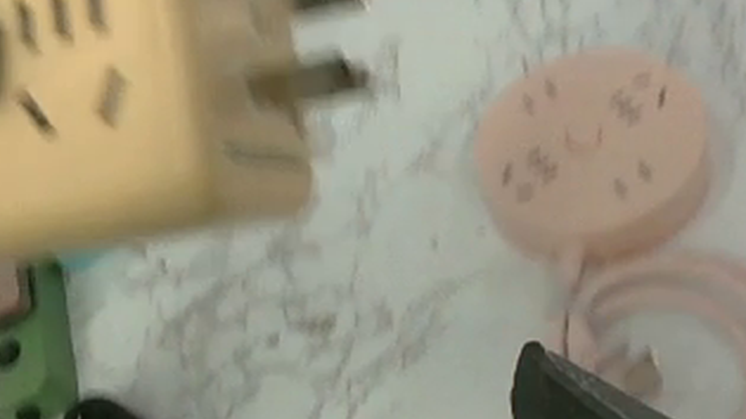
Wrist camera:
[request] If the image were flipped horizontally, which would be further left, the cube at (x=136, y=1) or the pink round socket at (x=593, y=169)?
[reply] The pink round socket
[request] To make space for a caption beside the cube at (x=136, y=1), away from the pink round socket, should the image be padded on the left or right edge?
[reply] Left
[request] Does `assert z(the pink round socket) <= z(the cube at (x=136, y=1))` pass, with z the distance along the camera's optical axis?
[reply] No
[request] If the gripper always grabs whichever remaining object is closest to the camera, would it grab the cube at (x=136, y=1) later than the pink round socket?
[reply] No
